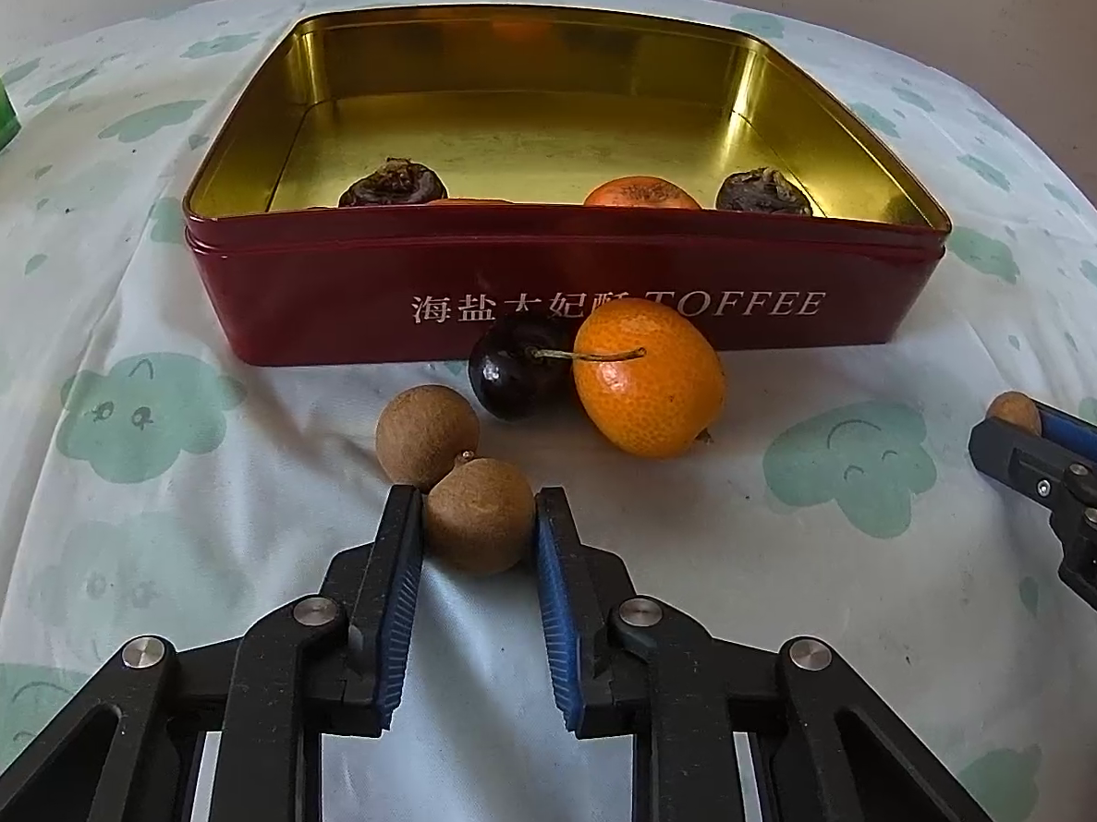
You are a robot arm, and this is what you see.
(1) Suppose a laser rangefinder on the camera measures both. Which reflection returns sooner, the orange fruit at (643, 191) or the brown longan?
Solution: the brown longan
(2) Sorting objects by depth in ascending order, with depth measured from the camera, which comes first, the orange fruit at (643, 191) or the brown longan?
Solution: the brown longan
